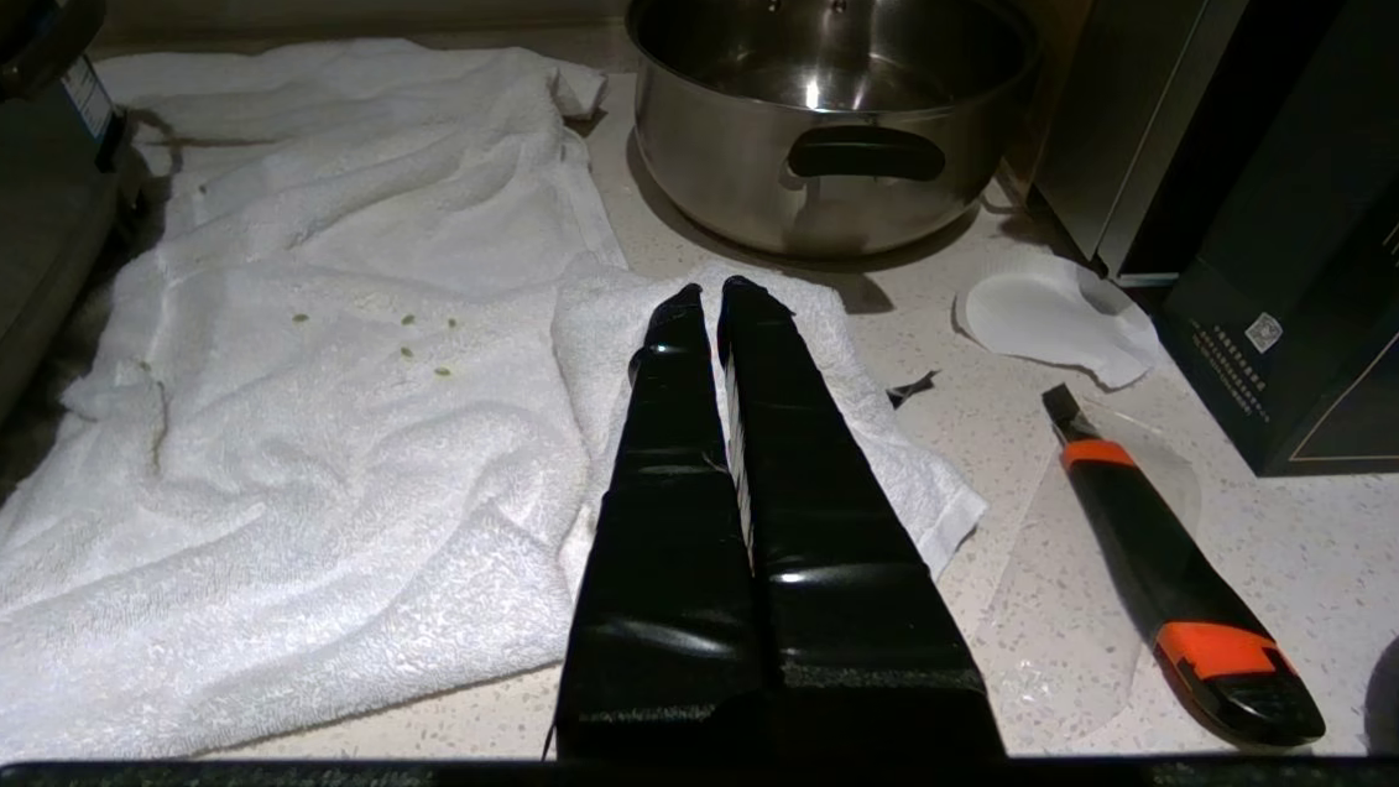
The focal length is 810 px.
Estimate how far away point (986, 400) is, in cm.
42.4
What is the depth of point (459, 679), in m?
0.311
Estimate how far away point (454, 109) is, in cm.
59.8
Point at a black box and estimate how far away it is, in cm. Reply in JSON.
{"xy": [1304, 321], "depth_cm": 37.6}
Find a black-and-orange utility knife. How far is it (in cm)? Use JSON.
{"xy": [1221, 655], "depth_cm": 30.8}
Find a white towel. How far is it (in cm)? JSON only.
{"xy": [281, 550], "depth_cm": 34.7}
